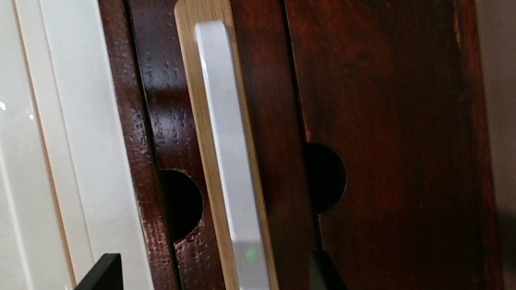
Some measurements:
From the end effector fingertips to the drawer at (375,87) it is 11.7 cm.
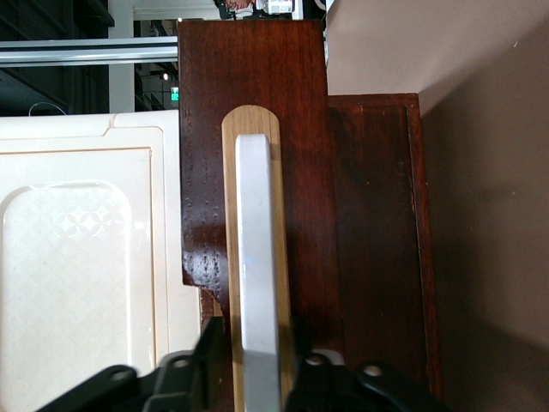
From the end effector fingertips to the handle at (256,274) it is 3.8 cm.
